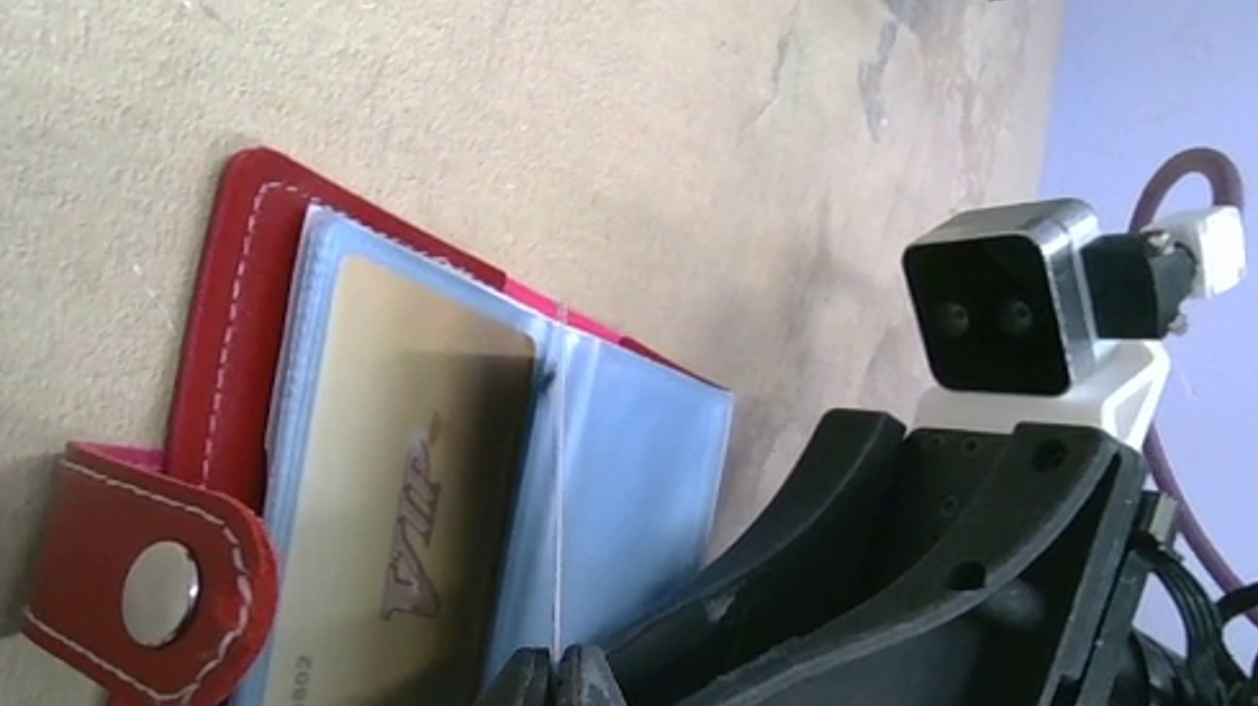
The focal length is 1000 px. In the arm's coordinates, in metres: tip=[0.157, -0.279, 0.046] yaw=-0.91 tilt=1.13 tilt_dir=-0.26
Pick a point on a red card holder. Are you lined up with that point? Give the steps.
Red card holder: at (116, 504)
Going straight down, the gripper lands at: (404, 628)
Gap right in the picture ≈ -0.054 m
Gap up in the picture ≈ 0.035 m
Picture right, in the arm's axes = (cos(yaw), sin(yaw)) = (cos(-0.91), sin(-0.91)) = (0.614, -0.790)
Picture up, in the arm's axes = (-sin(yaw), cos(yaw)) = (0.790, 0.614)
Move = gap right × picture right + gap up × picture up = -0.054 × (0.614, -0.790) + 0.035 × (0.790, 0.614) = (-0.006, 0.064) m
New position = tip + move = (0.157, -0.279) + (-0.006, 0.064) = (0.151, -0.215) m
Length of the move = √((-0.006)² + 0.064²) = 0.064 m
Lined up (within 0.02 m)? 0.064 ≥ 0.02, so no
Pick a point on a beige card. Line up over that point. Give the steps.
Beige card: at (424, 381)
Going straight down, the gripper lands at: (404, 628)
Gap right in the picture ≈ 0.006 m
Gap up in the picture ≈ 0.040 m
Picture right, in the arm's axes = (cos(yaw), sin(yaw)) = (cos(-0.91), sin(-0.91)) = (0.614, -0.790)
Picture up, in the arm's axes = (-sin(yaw), cos(yaw)) = (0.790, 0.614)
Move = gap right × picture right + gap up × picture up = 0.006 × (0.614, -0.790) + 0.040 × (0.790, 0.614) = (0.035, 0.020) m
New position = tip + move = (0.157, -0.279) + (0.035, 0.020) = (0.192, -0.259) m
Length of the move = √(0.035² + 0.020²) = 0.040 m
Lined up before moving (within 0.02 m)? 0.040 ≥ 0.02, so no
